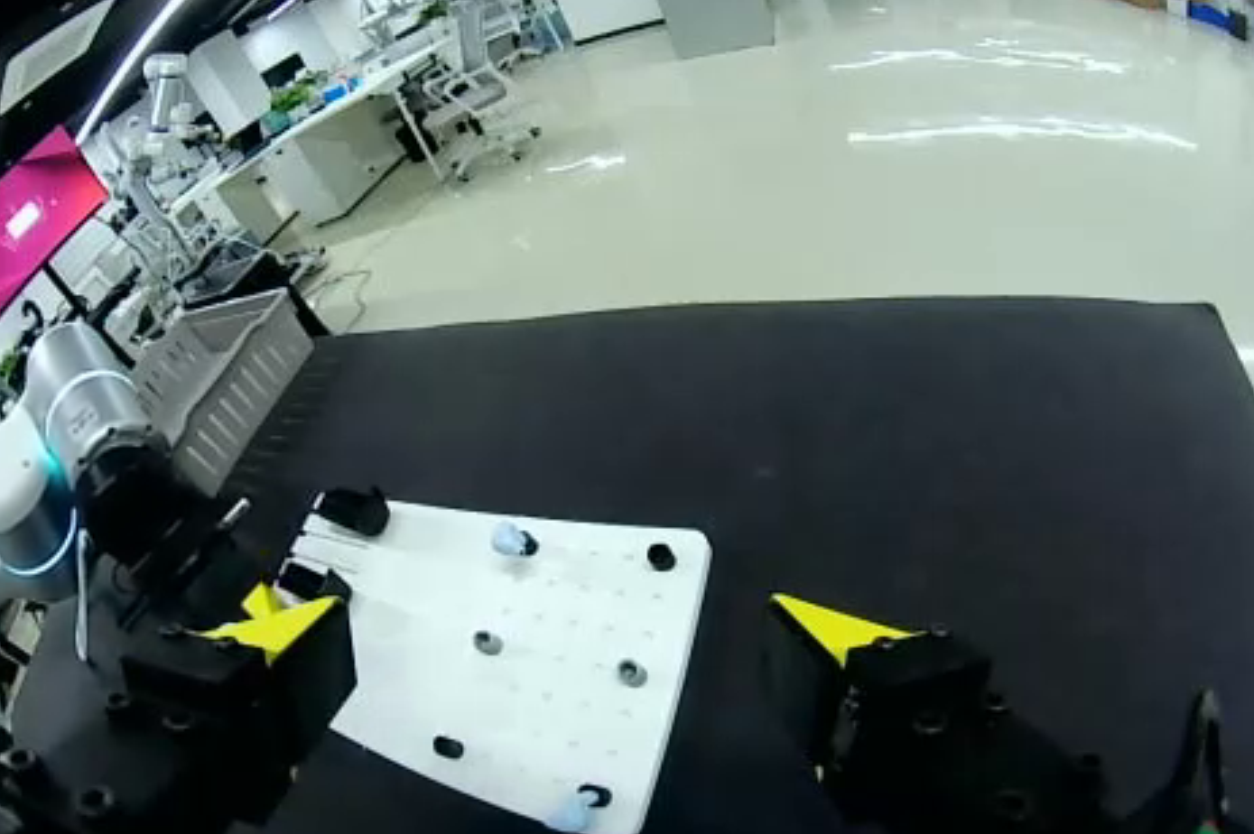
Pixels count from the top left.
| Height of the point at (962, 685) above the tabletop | 17.3 cm. |
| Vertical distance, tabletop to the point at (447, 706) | 0.0 cm. |
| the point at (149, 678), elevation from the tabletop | 21.8 cm. |
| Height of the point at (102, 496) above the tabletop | 15.8 cm. |
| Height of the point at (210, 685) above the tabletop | 21.4 cm. |
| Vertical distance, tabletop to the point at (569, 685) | 0.0 cm. |
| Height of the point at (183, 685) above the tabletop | 21.5 cm. |
